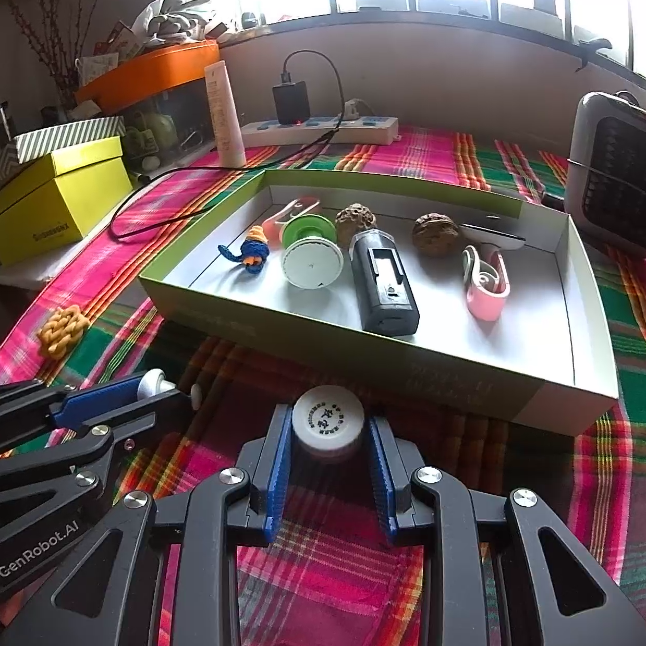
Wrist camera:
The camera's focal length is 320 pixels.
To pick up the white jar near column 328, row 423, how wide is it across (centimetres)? 2.6
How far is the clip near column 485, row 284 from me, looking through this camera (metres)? 0.162
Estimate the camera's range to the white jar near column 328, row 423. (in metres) 0.111
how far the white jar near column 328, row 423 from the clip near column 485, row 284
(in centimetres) 11.7
